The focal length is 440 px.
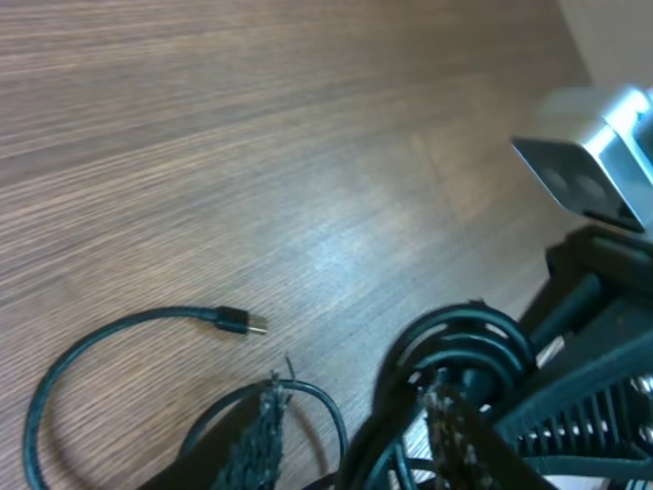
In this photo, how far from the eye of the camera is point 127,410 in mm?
238

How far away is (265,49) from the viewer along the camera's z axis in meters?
0.34

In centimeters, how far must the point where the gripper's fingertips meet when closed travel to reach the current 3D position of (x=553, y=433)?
8.6

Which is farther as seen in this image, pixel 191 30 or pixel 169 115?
pixel 191 30

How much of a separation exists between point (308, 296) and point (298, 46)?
20.0cm

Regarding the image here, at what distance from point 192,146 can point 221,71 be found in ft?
0.21

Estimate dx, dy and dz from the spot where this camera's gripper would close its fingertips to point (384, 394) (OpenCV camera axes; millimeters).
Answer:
(11, 13, 43)

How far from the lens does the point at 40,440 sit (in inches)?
8.51

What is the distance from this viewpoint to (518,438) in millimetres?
142

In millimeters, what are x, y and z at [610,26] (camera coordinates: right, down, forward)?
(441, -340, 647)

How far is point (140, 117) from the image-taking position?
27.6 cm

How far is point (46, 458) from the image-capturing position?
0.22 m

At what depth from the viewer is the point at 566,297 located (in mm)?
154

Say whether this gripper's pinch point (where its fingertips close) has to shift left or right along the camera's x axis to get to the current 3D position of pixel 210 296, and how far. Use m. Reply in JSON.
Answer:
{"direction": "left", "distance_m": 0.077}

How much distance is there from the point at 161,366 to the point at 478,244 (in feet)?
1.01

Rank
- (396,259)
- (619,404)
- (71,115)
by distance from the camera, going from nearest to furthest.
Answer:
(619,404), (71,115), (396,259)

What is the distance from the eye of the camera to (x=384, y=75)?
405mm

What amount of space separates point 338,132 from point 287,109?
0.151ft

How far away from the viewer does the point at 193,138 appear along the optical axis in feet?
0.95

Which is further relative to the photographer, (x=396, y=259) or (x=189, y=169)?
(x=396, y=259)

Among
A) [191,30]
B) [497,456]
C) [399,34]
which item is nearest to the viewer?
[497,456]

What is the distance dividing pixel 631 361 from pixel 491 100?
1.447ft

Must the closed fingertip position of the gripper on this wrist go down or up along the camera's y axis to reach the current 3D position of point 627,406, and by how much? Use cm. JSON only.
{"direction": "down", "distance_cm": 1.8}

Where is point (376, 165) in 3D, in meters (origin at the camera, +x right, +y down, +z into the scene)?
(0.043, -0.068, 0.375)

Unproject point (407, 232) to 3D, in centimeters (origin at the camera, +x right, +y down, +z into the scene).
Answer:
(7.0, -1.1, 37.8)

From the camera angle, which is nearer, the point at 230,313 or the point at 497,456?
the point at 497,456

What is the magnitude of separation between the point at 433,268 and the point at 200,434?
22.8cm
